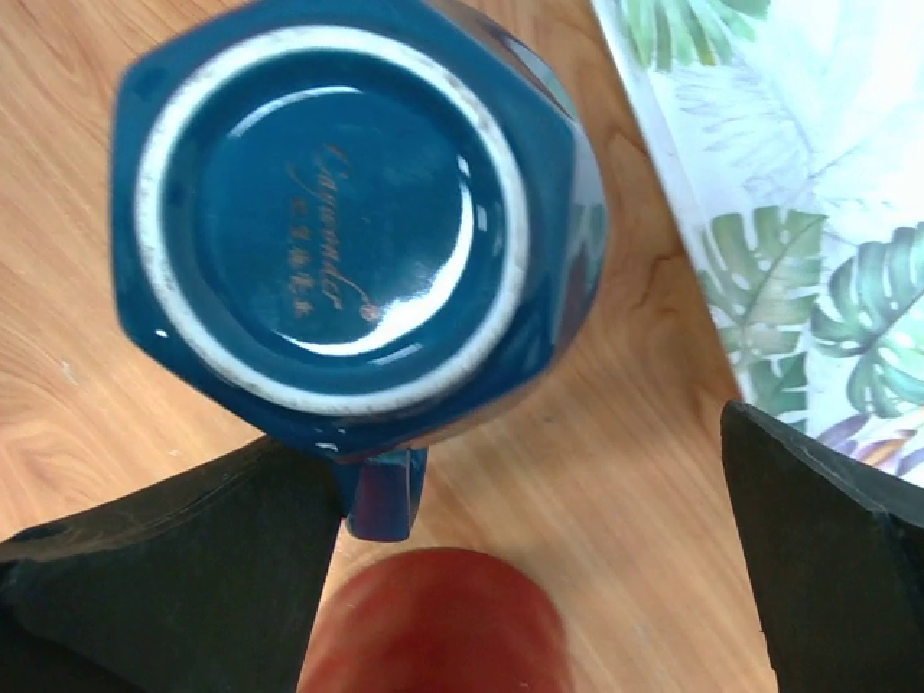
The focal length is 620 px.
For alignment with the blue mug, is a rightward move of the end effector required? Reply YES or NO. NO
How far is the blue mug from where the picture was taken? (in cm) 7.3
